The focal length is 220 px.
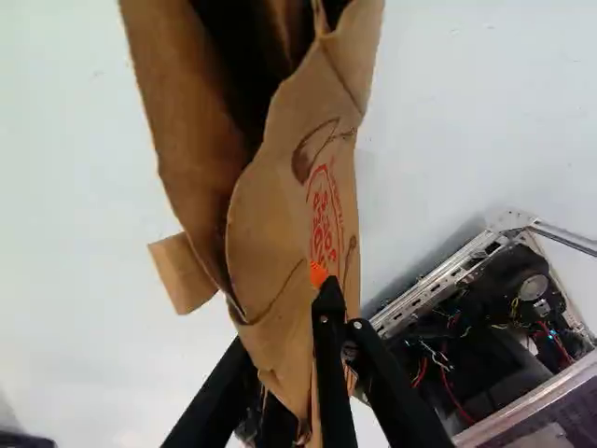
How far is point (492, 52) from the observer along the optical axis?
1.260ft

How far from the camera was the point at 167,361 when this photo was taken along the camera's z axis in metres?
0.610

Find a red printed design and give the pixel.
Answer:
(324, 219)

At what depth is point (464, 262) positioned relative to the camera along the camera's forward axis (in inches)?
17.67

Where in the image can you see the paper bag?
(271, 215)

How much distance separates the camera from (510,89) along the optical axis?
40.6 centimetres

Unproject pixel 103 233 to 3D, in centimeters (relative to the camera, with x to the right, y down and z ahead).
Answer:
(-43.2, 0.2, 47.0)

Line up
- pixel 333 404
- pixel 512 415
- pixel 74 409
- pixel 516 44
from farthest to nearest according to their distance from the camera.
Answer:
pixel 74 409, pixel 516 44, pixel 512 415, pixel 333 404

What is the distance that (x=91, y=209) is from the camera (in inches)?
17.71

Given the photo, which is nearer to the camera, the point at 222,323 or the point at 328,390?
the point at 328,390

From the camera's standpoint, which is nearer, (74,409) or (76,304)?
(76,304)

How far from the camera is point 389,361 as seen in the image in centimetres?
10.5

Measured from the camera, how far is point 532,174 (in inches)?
18.45

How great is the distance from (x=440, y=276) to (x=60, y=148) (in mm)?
787

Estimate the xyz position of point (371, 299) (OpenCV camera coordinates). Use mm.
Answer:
(169, 169, 568)

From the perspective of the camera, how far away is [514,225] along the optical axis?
40.4 centimetres

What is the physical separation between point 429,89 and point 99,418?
1.273 m

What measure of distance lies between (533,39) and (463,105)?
16.4 centimetres

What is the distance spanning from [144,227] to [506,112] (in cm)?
76.6
